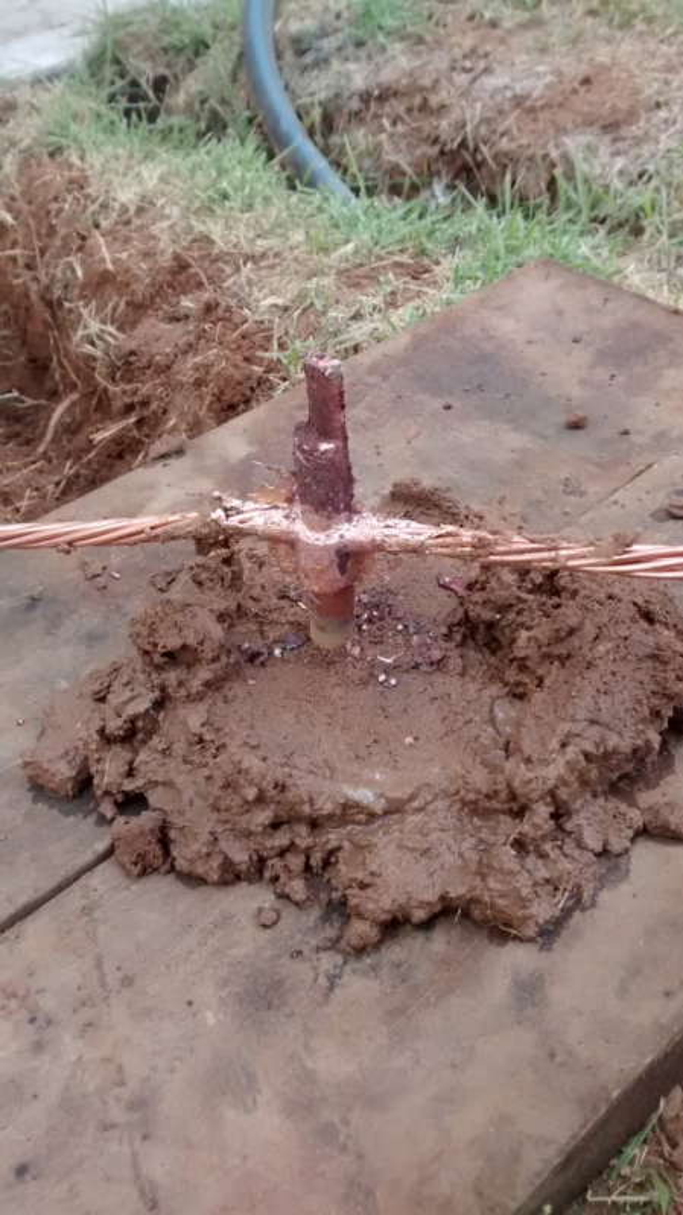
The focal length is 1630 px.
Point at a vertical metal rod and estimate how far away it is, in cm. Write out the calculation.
Position in the image: (324, 501)
Edge pixels: (321, 355), (330, 647)
Size in pixels = √((330 − 321)² + (647 − 355)²) = 292 px
Physical size ≈ 11.0 cm
Depth = focal length × physical size / size in pixels = 1630 × 11.0 / 292 = 61.4 cm
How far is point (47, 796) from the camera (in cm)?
65.7
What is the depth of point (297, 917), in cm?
61.1
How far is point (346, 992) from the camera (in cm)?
58.9
